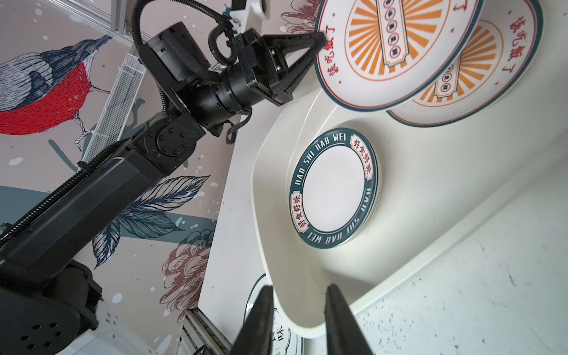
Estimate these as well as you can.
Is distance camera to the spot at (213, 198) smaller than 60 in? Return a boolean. true
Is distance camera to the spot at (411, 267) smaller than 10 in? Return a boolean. true
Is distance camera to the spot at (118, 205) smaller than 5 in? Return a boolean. false
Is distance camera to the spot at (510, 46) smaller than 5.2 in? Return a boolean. false
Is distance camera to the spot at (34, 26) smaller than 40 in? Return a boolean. true
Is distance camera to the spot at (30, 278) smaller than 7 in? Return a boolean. false
